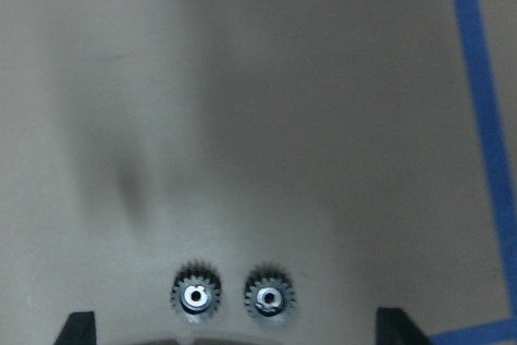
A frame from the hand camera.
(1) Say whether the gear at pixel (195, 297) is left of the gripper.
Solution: Yes
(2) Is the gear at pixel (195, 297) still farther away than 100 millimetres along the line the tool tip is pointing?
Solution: No
